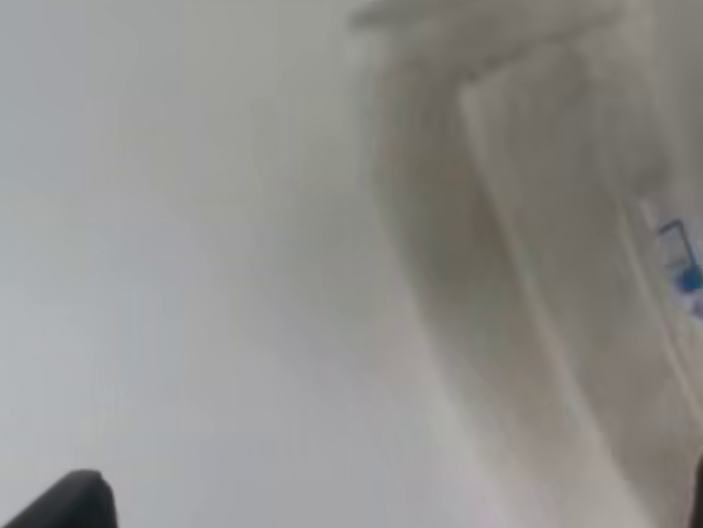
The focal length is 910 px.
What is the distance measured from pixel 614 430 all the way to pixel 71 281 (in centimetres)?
9.7

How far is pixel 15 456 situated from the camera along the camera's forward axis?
17.1 centimetres

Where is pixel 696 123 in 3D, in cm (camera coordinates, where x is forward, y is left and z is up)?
(13.5, -5.1, 2.1)

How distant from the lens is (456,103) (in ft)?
0.47

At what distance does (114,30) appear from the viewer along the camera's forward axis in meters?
0.15

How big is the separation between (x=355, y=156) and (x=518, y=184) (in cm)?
2.9

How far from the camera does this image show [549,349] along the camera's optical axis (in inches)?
5.92

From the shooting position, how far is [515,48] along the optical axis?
0.458 ft

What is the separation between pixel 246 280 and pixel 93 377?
0.03m

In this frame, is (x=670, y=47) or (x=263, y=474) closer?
(x=670, y=47)

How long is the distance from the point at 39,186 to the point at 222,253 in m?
0.03

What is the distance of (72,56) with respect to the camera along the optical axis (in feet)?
0.51

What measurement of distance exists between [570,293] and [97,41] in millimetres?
88

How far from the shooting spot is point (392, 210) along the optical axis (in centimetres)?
15.4

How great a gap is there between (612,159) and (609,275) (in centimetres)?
1.9

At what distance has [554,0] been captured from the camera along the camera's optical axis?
0.451ft

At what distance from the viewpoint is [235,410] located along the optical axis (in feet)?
0.55

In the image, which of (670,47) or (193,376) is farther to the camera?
(193,376)

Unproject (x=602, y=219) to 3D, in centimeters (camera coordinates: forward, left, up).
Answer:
(14.3, -3.9, 0.7)

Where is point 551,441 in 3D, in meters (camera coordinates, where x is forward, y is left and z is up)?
(0.155, -0.034, -0.030)
